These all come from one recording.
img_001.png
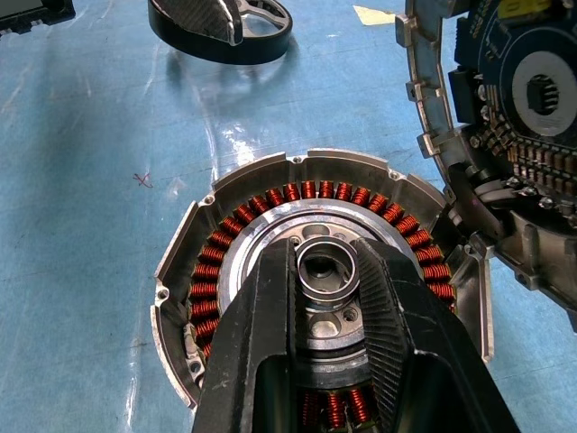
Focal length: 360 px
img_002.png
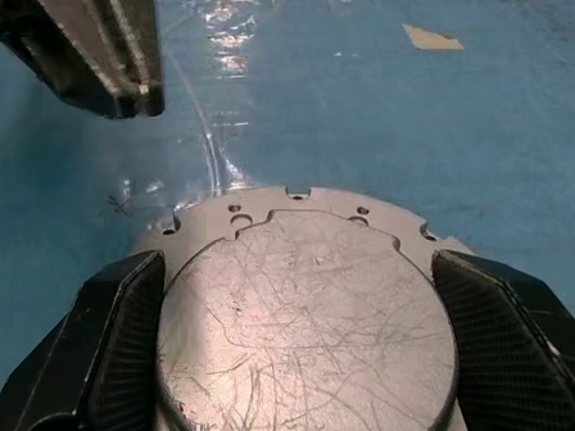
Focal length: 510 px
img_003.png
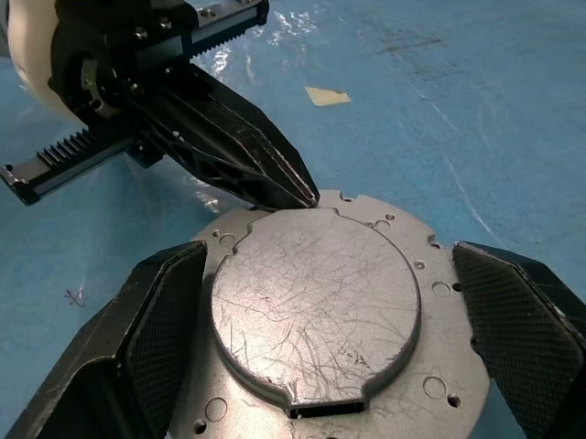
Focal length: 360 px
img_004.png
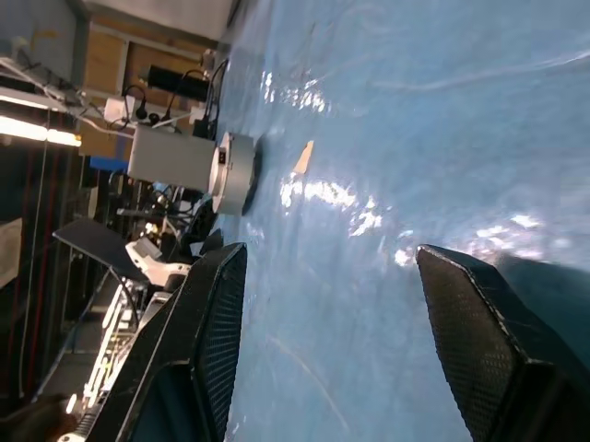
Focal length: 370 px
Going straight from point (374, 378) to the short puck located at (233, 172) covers 259 millimeters.
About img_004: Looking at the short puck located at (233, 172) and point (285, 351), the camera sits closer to point (285, 351).
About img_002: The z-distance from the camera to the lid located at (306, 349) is 84 millimeters.
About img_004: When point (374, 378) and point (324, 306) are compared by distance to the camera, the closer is point (374, 378).
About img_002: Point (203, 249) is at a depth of 99 millimeters.
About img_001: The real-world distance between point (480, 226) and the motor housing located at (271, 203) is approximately 64 millimeters.
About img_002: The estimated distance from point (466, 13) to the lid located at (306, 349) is 263 millimeters.
